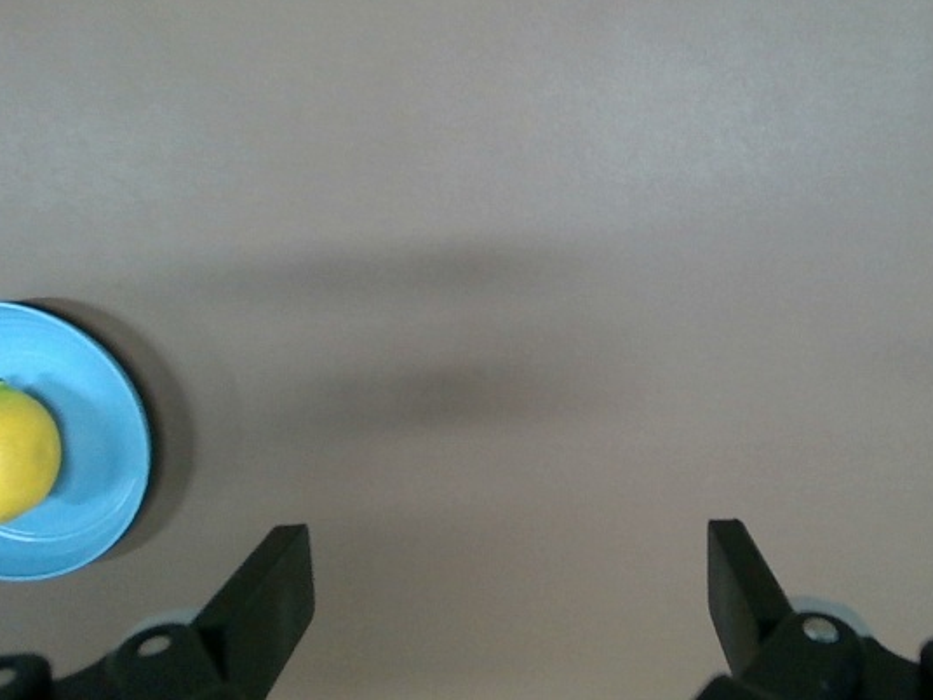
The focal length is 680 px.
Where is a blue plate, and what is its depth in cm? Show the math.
Location: (47, 359)
Edges: (73, 326), (73, 570)
Span in pixels = 570 − 326 = 244 px
True span ≈ 17.3 cm
Distance from the camera = focal length × true span / span in pixels = 680 × 17.3 / 244 = 48.2 cm
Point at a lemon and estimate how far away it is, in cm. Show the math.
Location: (26, 439)
Edges: (27, 396), (27, 511)
Span in pixels = 511 − 396 = 115 px
True span ≈ 7.6 cm
Distance from the camera = focal length × true span / span in pixels = 680 × 7.6 / 115 = 44.9 cm
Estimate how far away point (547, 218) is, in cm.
44.6
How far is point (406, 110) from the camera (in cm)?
43.8
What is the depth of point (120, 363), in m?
0.47
